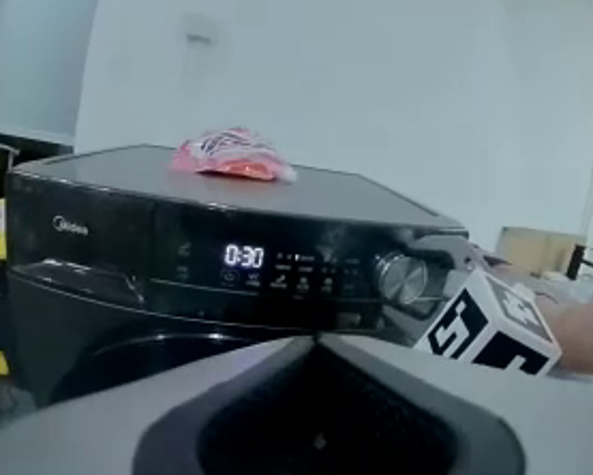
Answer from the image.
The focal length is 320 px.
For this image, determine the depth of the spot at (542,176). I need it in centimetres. 120.1 centimetres
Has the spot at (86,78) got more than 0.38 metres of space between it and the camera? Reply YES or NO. YES
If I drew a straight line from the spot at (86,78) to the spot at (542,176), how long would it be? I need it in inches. 72.3 inches
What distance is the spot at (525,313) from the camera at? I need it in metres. 0.203 metres
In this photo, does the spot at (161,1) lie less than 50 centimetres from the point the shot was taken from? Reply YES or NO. NO
